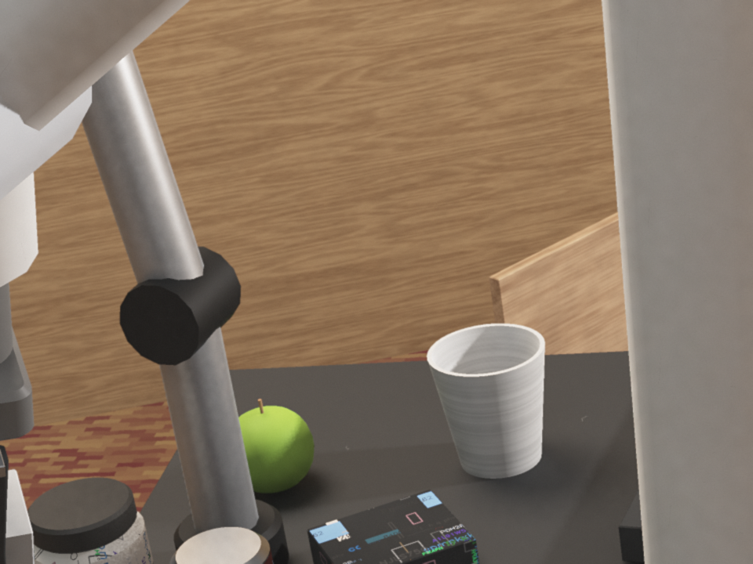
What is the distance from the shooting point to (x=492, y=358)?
131.5 cm

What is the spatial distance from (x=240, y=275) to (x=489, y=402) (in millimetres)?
2157

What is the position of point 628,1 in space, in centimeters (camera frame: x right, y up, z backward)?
(8.7, 9.7, -65.2)

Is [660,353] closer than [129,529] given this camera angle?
Yes

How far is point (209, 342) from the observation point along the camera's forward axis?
114.6 cm

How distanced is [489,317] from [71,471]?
806 mm

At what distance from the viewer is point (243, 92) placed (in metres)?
3.258

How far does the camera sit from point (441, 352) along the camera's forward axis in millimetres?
1297

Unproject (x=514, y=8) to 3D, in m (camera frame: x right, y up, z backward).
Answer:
(0.238, 0.472, -3.266)

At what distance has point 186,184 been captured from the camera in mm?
3306

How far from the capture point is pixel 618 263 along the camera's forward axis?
1.922 metres

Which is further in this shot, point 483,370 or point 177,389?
point 483,370

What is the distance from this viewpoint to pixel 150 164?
3.626 feet

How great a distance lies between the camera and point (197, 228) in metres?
3.339

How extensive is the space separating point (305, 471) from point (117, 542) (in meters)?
0.298

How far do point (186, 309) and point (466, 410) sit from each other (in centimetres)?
23.4

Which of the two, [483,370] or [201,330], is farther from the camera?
[483,370]

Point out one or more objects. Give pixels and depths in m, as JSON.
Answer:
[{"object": "cup", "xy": [495, 401], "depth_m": 1.250}]
